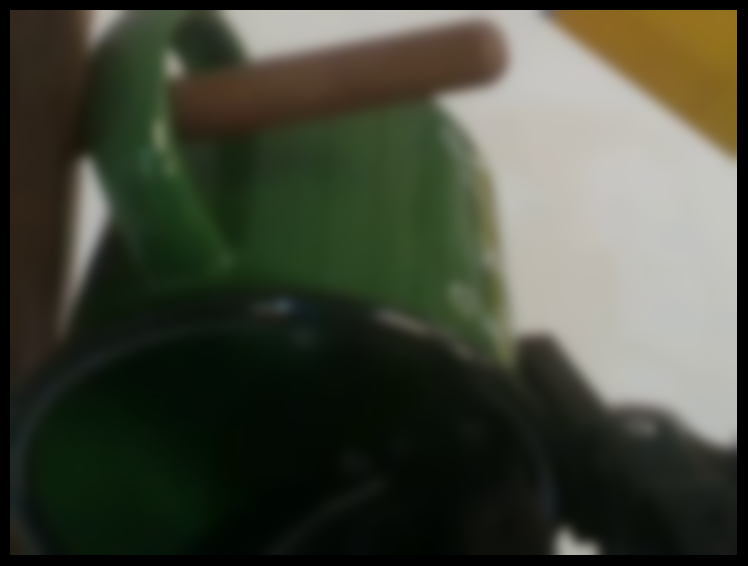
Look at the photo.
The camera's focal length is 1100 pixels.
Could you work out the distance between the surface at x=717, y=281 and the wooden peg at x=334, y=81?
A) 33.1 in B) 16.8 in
B)
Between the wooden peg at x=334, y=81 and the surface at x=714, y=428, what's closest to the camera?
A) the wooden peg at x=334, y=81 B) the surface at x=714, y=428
A)
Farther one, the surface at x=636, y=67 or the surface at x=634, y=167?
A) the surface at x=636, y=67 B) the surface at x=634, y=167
A)
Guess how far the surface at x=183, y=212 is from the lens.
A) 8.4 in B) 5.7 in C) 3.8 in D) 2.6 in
B)
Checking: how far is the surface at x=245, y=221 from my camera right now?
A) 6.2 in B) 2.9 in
A)
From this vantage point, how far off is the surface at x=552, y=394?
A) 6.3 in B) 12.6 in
A)
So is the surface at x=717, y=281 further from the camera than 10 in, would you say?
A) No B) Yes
B)
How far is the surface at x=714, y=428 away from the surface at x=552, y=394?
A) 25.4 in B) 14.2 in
B)
